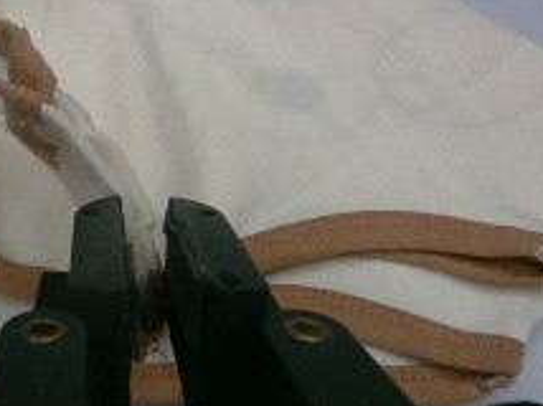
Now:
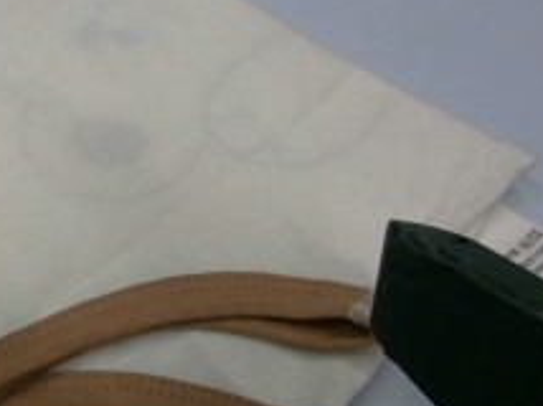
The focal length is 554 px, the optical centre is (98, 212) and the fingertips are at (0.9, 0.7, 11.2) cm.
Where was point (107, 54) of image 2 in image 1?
[280, 11]
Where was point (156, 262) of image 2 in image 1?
[342, 198]
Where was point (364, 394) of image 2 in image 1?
out of view
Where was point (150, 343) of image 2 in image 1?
[340, 267]
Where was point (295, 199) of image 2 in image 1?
[471, 154]
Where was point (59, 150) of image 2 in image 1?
[243, 94]
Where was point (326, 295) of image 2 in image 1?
[508, 238]
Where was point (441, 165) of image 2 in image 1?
out of view
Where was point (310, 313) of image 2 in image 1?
[495, 252]
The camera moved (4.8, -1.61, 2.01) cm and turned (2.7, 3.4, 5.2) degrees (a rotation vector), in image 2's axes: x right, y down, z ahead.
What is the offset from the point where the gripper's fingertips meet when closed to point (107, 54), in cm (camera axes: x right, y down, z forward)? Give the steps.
Match in image 1: (280, 11)
Lens distortion: small
Without the rotation = (280, 11) rotated by (-2.7, -3.4, -5.2) degrees = (225, 29)
Disparity in x = 225 - 107 = 118 px
Pixels from centre = 225 - 98 = 127 px
Depth = (focal length * move right - pixels from centre * move ahead) / disparity = (554 * 4.8 - 127 * 2.01) / 118 = (2659.2 - 255.27) / 118 = 2403.93 / 118 = 20.4 cm
Right of the camera = (x - centre x) * depth / focal length = (107 - 98) * 20.4 / 554 = 0.3 cm
Down from the camera = (y - centre y) * depth / focal length = (54 - 212) * 20.4 / 554 = -5.8 cm
Offset = (right, down, depth) - fingertips = (0.3, -5.8, 20.4) - (0.9, 0.7, 11.2) = (-0.6, -6.5, 9.2) cm
Would the fingertips close on that exact spot? no
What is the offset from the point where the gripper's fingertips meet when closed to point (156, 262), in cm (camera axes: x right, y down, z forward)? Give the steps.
Match in image 1: (342, 198)
Lens distortion: small
Without the rotation = (342, 198) rotated by (-2.7, -3.4, -5.2) degrees = (302, 204)
Disparity in x = 302 - 156 = 146 px
Pixels from centre = 302 - 98 = 204 px
Depth = (focal length * move right - pixels from centre * move ahead) / disparity = (554 * 4.8 - 204 * 2.01) / 146 = (2659.2 - 410.04) / 146 = 2249.16 / 146 = 15.4 cm
Right of the camera = (x - centre x) * depth / focal length = (156 - 98) * 15.4 / 554 = 1.6 cm
Down from the camera = (y - centre y) * depth / focal length = (262 - 212) * 15.4 / 554 = 1.4 cm
Offset = (right, down, depth) - fingertips = (1.6, 1.4, 15.4) - (0.9, 0.7, 11.2) = (0.7, 0.7, 4.2) cm
Would the fingertips close on that exact spot? no
